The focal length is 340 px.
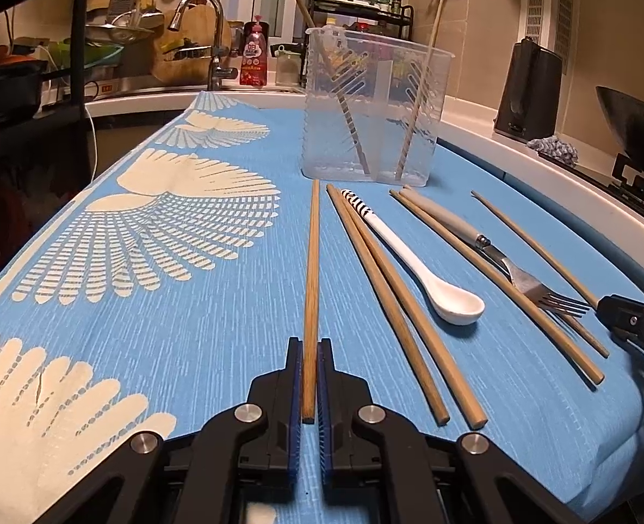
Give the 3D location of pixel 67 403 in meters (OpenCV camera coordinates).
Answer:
(-0.092, 0.051, 0.087)

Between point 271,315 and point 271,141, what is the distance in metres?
0.36

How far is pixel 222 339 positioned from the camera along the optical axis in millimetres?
134

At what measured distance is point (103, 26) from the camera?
68.0 cm

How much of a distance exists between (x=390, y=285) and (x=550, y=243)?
20.8 cm

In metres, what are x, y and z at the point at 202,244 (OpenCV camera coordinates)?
(-0.073, -0.011, 0.197)

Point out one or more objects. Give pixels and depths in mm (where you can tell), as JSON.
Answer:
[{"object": "white spoon", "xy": [425, 269], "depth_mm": 187}, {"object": "blue cloth", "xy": [212, 324], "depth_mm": 141}, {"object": "sink tap", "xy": [217, 35], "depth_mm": 939}, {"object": "wooden chopstick", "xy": [311, 280], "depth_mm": 178}, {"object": "clear plastic utensil holder", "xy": [373, 106]}, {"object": "fork", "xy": [517, 269], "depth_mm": 207}]

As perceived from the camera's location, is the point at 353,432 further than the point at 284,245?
No

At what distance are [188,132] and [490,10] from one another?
998 mm

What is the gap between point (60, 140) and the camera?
601 mm

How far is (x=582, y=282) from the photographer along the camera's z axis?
21.4 cm

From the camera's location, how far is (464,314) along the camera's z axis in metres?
0.15

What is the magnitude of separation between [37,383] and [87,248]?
0.328 ft

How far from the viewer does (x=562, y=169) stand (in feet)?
1.35

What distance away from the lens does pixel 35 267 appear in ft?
0.46

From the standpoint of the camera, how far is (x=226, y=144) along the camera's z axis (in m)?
0.42

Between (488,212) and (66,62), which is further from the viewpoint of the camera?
(66,62)

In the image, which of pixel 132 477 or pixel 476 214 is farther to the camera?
pixel 476 214
